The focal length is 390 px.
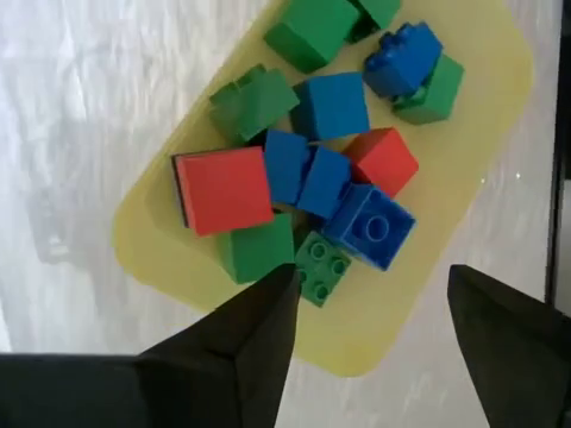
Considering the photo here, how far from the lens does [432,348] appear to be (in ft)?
0.91

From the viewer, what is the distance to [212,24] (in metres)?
0.19

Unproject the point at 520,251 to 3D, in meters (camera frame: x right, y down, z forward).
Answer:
(0.197, 0.031, 0.303)

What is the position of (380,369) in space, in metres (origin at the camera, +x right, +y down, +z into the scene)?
(0.066, 0.108, 0.260)

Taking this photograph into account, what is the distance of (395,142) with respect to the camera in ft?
0.66

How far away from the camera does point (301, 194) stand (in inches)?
7.16

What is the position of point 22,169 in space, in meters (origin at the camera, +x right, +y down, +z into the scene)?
(-0.109, -0.019, 0.172)

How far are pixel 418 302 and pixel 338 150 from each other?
12.8cm

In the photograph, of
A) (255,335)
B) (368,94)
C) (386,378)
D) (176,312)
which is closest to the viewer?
(255,335)

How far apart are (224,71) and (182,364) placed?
168 mm

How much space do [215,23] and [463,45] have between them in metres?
0.17

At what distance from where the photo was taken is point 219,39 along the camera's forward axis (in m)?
0.19

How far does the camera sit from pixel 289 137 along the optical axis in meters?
0.18

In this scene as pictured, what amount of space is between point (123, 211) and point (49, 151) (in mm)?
38

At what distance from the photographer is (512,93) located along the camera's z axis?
274 millimetres

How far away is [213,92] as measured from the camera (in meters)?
0.20

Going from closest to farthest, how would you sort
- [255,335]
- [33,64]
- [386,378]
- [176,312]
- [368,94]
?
[255,335] < [33,64] < [176,312] < [368,94] < [386,378]

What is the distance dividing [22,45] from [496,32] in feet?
0.92

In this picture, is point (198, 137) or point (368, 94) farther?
point (368, 94)

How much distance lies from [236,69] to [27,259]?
0.13 m

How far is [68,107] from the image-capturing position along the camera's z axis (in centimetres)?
17.5

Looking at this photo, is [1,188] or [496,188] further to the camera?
[496,188]
